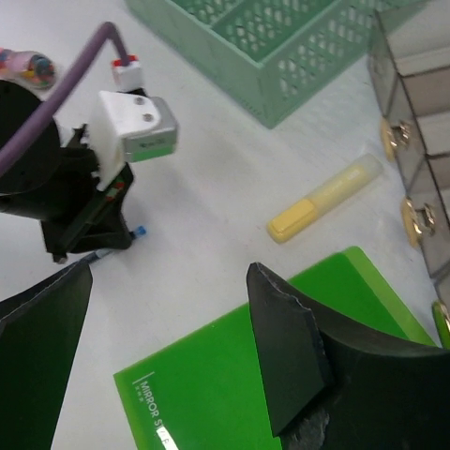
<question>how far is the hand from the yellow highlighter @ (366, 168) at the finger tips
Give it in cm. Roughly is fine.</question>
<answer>Close to 27cm.</answer>
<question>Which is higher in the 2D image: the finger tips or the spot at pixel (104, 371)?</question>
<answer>In the 2D image, the finger tips appear higher than the spot at pixel (104, 371).</answer>
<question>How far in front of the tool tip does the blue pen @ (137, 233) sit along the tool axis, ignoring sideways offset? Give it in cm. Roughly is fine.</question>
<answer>Roughly 16cm.</answer>
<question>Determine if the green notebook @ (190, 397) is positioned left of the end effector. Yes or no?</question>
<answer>No</answer>
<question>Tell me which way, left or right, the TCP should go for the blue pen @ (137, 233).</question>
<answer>Should be left.</answer>
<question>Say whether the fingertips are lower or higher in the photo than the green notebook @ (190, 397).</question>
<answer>In the photo, the fingertips appear higher than the green notebook @ (190, 397).</answer>
